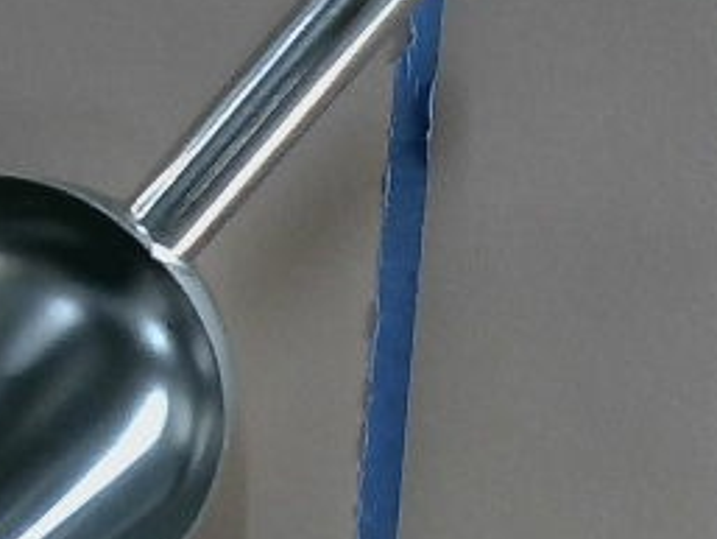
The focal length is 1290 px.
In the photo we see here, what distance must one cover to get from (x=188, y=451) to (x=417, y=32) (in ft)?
0.375

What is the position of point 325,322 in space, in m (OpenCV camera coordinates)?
(-0.008, 0.013, 0.315)

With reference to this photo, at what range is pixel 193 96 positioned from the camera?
1.041 feet

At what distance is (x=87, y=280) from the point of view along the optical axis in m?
0.279

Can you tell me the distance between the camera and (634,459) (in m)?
0.312

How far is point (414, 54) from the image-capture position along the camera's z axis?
31.6 cm

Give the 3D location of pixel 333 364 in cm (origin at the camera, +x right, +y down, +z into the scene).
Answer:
(-0.6, 2.3, 31.4)

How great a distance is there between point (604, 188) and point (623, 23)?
0.039m

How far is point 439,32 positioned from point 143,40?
2.81 inches

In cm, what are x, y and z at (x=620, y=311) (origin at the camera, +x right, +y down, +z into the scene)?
(6.4, 1.0, 31.3)

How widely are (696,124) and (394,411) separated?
10.0cm

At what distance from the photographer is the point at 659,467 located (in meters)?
0.312

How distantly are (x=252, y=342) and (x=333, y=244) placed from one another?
1.22 inches

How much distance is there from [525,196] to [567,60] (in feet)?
0.112

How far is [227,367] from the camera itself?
0.278 meters

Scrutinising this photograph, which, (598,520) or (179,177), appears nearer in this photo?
(179,177)

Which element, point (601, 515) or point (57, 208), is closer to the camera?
point (57, 208)

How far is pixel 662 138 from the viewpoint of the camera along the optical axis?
31.4 cm

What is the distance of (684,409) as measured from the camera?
312 mm

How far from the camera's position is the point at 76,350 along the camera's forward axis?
0.283 m

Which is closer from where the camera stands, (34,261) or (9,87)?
(34,261)
